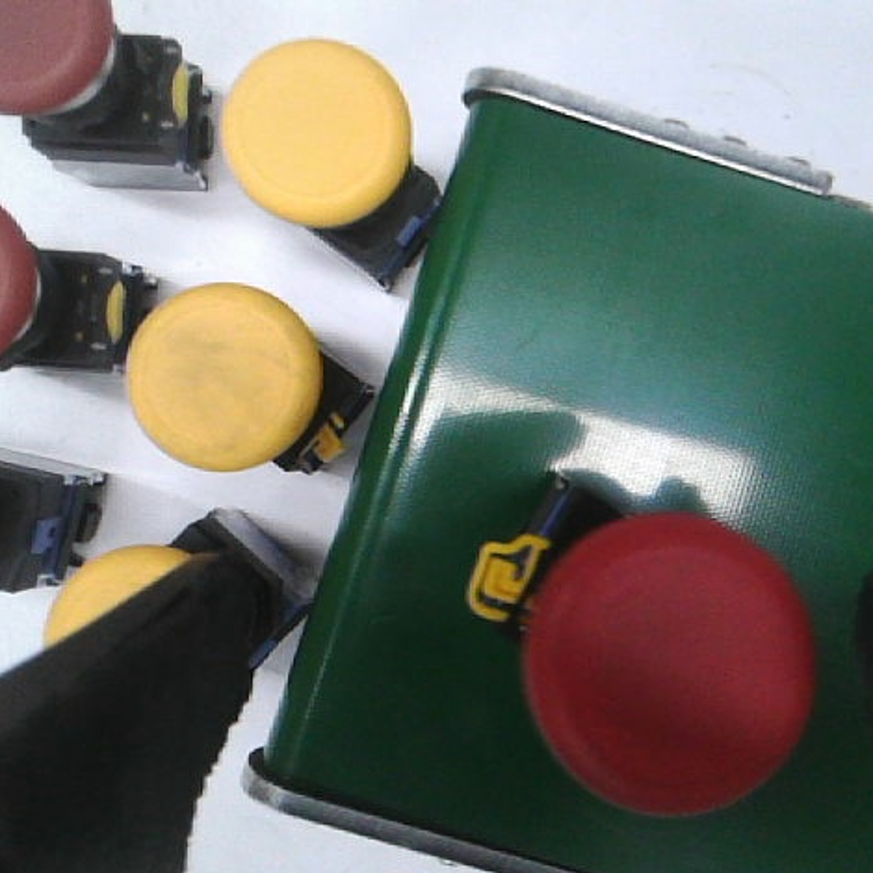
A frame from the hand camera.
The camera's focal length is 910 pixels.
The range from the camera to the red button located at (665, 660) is 0.139 meters.
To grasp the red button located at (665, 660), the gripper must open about 0.046 meters.
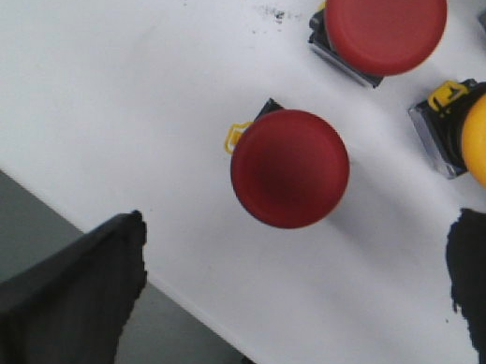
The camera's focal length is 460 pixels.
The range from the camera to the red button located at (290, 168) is 0.147 meters.
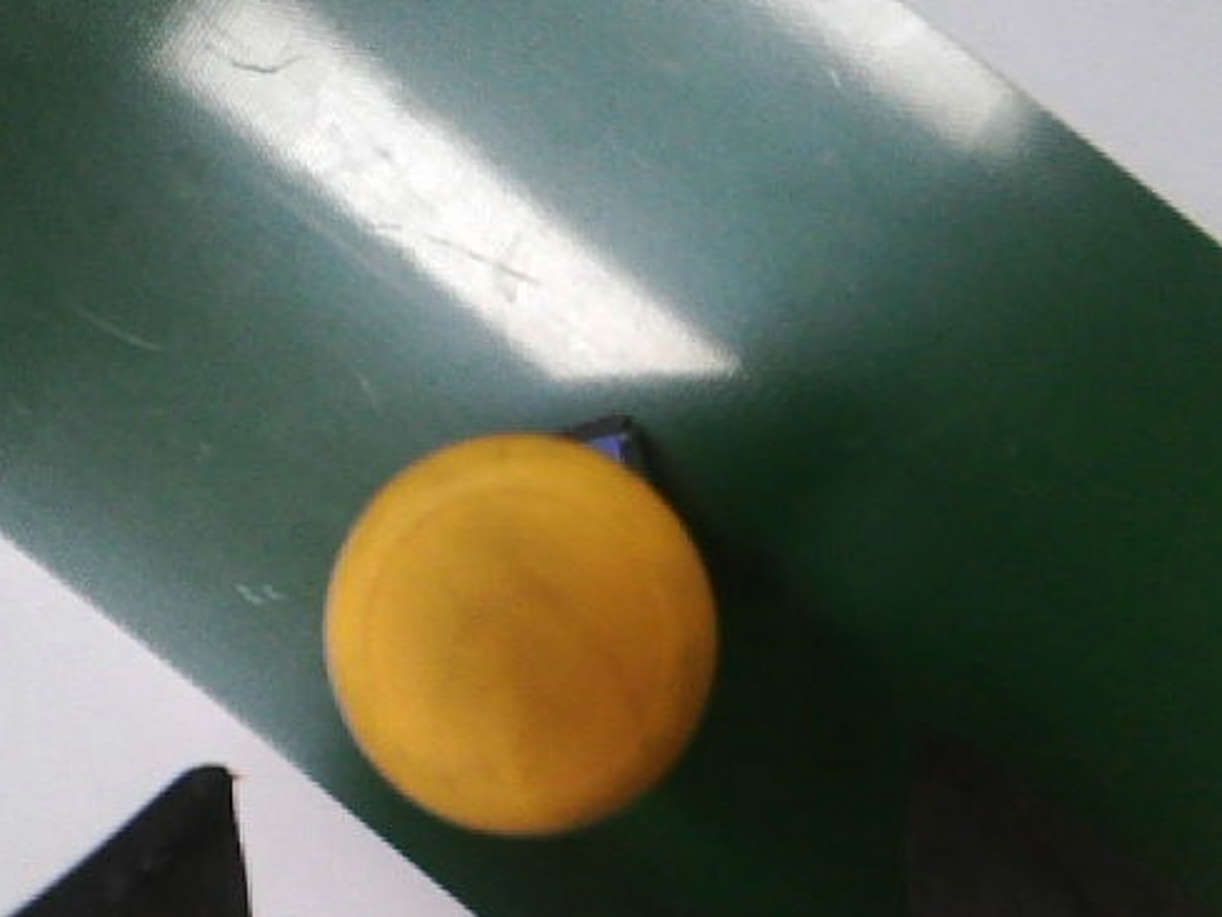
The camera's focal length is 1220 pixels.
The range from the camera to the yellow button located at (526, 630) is 0.119 meters.
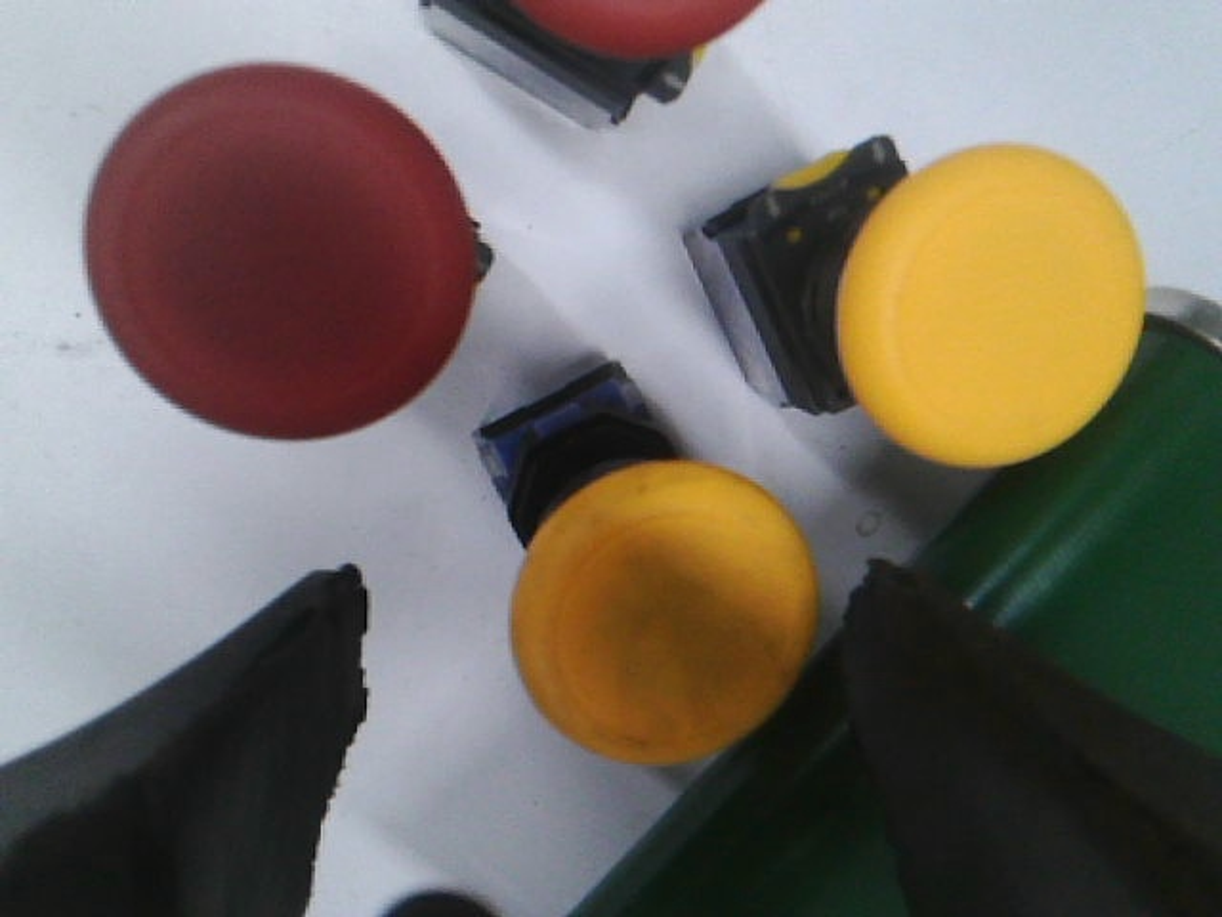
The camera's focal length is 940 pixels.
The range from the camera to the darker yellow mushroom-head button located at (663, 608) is 0.112 meters.
